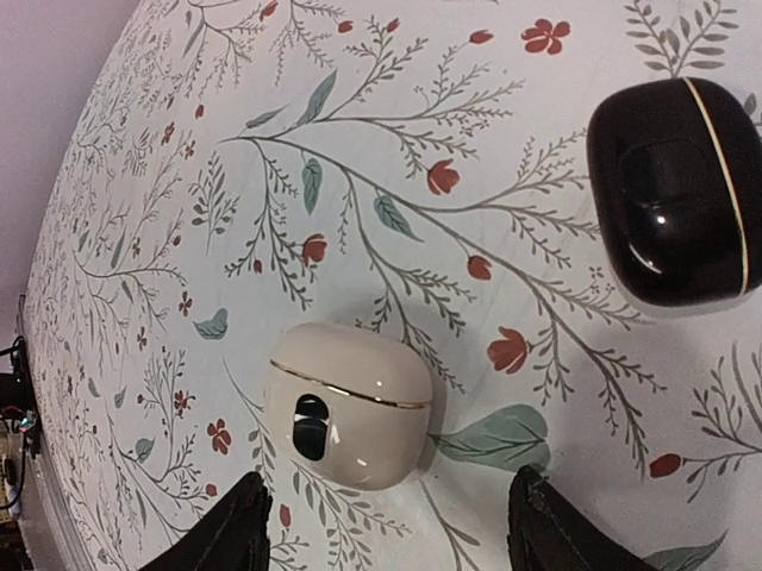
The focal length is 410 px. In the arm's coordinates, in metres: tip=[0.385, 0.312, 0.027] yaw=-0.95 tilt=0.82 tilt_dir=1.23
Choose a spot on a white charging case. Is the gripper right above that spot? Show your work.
White charging case: pixel (348, 406)
Going straight down, the gripper lands at: (401, 483)
Offset right in the picture ≈ -0.008 m
Offset up in the picture ≈ 0.023 m
Picture right, in the arm's axes = (cos(yaw), sin(yaw)) = (cos(-0.95), sin(-0.95)) = (0.582, -0.813)
Picture up, in the arm's axes = (-sin(yaw), cos(yaw)) = (0.813, 0.582)
Move = offset right × picture right + offset up × picture up = -0.008 × (0.582, -0.813) + 0.023 × (0.813, 0.582) = (0.014, 0.020) m
Target = tip + move = (0.385, 0.312) + (0.014, 0.020) = (0.399, 0.332) m
Length of the move = √(0.014² + 0.020²) = 0.024 m
Lined up (within 0.02 m)? 0.024 ≥ 0.02, so no
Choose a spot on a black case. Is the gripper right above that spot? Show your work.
Black case: pixel (673, 189)
Going straight down, the gripper lands at: (401, 483)
Offset right in the picture ≈ 0.072 m
Offset up in the picture ≈ 0.064 m
Picture right, in the arm's axes = (cos(yaw), sin(yaw)) = (cos(-0.95), sin(-0.95)) = (0.582, -0.813)
Picture up, in the arm's axes = (-sin(yaw), cos(yaw)) = (0.813, 0.582)
Move = offset right × picture right + offset up × picture up = 0.072 × (0.582, -0.813) + 0.064 × (0.813, 0.582) = (0.094, -0.021) m
Target = tip + move = (0.385, 0.312) + (0.094, -0.021) = (0.479, 0.291) m
Length of the move = √(0.094² + (-0.021)²) = 0.096 m
Lined up (within 0.02 m)? 0.096 ≥ 0.02, so no
